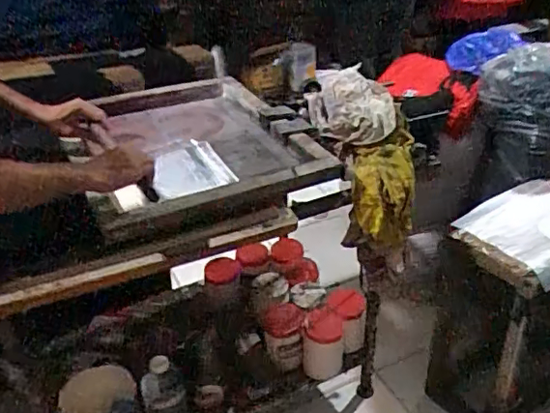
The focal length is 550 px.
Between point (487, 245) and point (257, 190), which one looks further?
point (487, 245)

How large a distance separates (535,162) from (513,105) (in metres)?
0.217

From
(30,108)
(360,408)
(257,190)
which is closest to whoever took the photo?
(257,190)

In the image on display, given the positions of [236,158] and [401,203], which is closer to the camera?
[401,203]

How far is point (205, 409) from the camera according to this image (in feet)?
4.529

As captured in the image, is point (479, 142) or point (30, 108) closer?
point (30, 108)

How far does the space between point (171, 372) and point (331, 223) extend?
963 mm

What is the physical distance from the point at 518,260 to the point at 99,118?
3.186 ft

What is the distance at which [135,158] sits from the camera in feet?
3.393

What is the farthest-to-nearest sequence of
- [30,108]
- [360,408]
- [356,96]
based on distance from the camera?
1. [360,408]
2. [356,96]
3. [30,108]

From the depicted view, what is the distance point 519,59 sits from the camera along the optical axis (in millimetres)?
1645

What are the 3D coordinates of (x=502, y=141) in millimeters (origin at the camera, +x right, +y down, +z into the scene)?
(685, -195, 1614)

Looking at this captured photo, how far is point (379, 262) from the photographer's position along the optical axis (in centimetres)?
129.4

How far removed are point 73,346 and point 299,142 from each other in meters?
0.903

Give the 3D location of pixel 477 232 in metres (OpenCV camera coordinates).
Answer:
(0.502, 0.065, 1.331)

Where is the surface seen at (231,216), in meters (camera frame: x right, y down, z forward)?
(-0.082, 0.018, 1.080)

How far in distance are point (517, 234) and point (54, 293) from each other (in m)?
1.002

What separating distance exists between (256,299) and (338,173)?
598 mm

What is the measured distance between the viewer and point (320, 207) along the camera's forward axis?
3.969 ft

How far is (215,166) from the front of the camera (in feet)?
4.144

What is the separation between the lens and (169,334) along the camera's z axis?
1.601 metres

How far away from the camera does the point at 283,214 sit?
3.425ft

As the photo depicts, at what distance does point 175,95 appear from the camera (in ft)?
5.337
